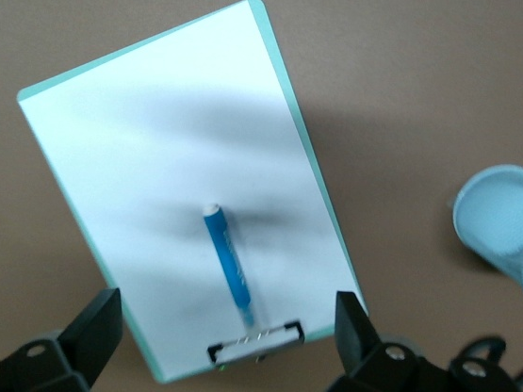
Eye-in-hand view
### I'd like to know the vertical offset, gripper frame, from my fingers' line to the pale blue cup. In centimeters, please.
In the wrist view, the vertical jog that puts the tool tip in line with the pale blue cup is 0.3 cm up.

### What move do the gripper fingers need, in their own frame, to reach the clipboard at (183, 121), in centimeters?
In gripper coordinates, the offset from the fingertips to the clipboard is 4.9 cm to the left, 8.2 cm up and 15.6 cm forward.

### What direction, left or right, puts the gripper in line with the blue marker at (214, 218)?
From the hand's current position, the blue marker is to the left.

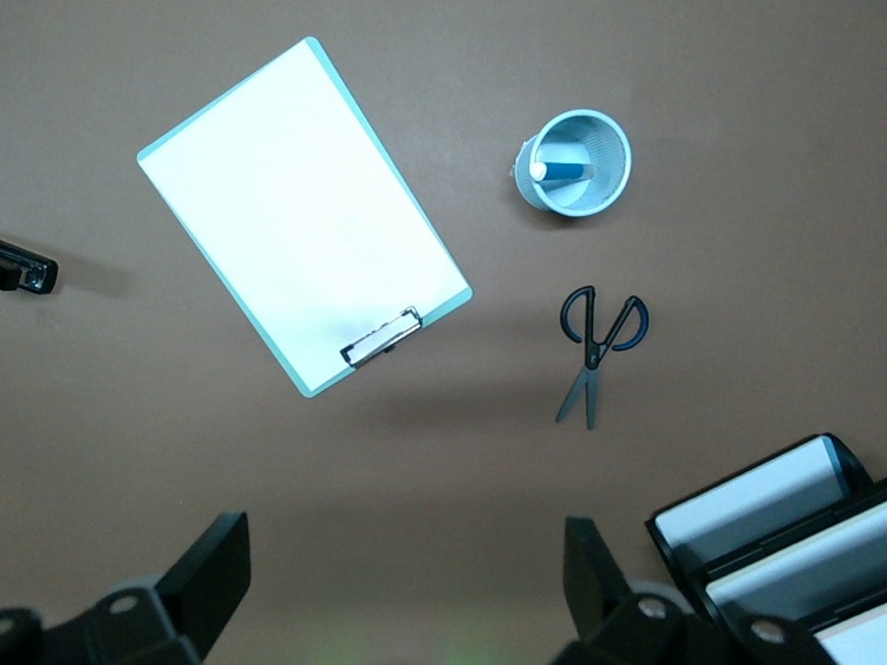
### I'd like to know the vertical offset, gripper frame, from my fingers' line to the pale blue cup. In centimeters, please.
In the wrist view, the vertical jog that puts the tool tip in line with the pale blue cup is 17.8 cm up.

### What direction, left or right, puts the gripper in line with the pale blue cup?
From the hand's current position, the pale blue cup is to the right.

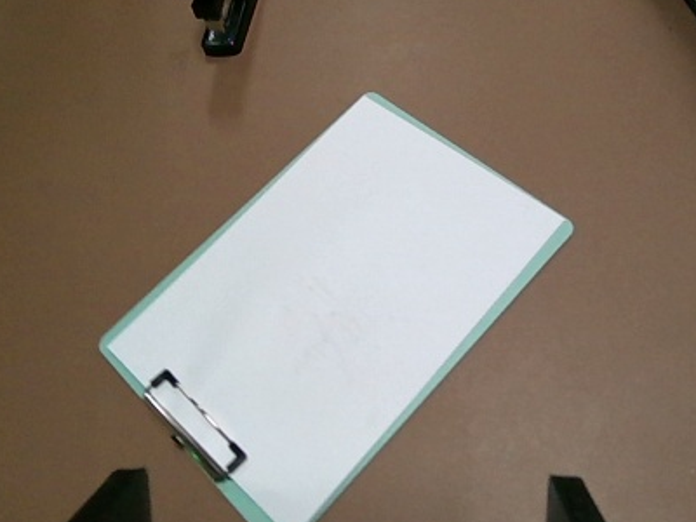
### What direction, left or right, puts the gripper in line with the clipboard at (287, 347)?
From the hand's current position, the clipboard is to the left.

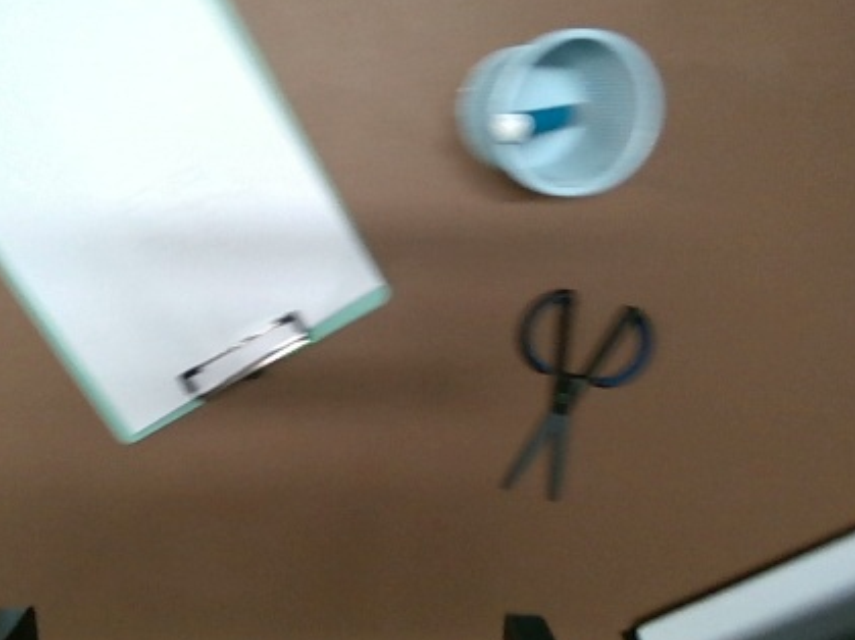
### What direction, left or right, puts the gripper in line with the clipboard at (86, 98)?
From the hand's current position, the clipboard at (86, 98) is to the left.

